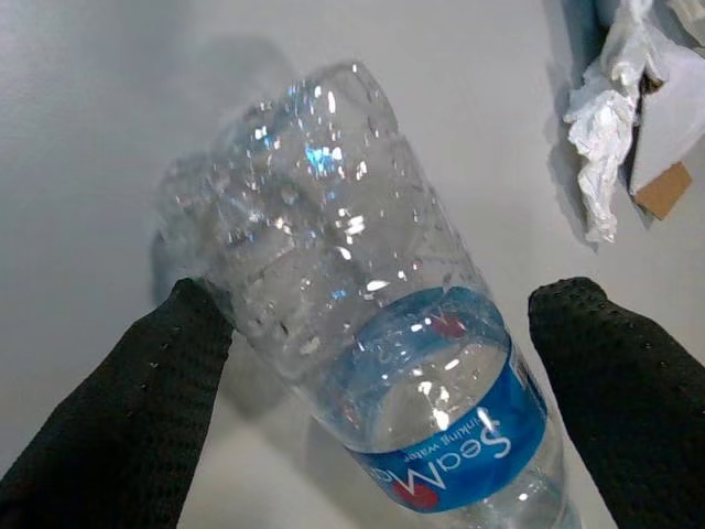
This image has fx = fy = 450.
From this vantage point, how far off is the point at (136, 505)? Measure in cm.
6.1 centimeters
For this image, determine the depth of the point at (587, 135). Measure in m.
0.193 meters
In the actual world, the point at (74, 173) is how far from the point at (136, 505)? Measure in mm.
62 millimeters
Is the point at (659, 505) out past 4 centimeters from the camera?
yes
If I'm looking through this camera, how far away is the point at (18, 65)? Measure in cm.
8.2 centimeters
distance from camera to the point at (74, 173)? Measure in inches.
3.4 inches
